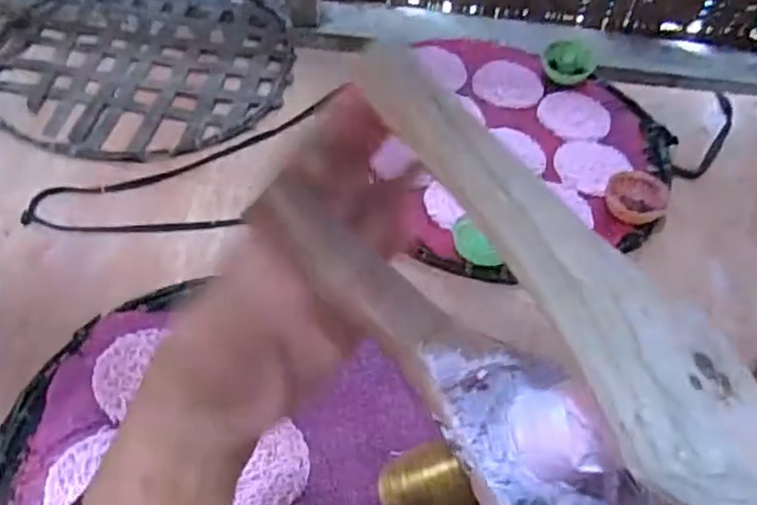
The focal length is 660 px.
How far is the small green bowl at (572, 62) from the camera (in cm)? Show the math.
Edges: (542, 62), (596, 62)
Physical size: about 6.5 cm
Size in the image = 596 - 542 = 54 px
Depth = focal length * physical size / size in the image = 660 * 6.5 / 54 = 79.4 cm
